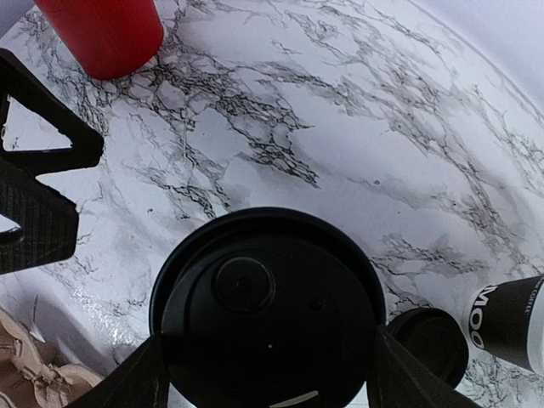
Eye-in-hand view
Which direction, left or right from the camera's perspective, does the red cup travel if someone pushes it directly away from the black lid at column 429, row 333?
left
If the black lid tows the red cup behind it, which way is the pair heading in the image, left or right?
right
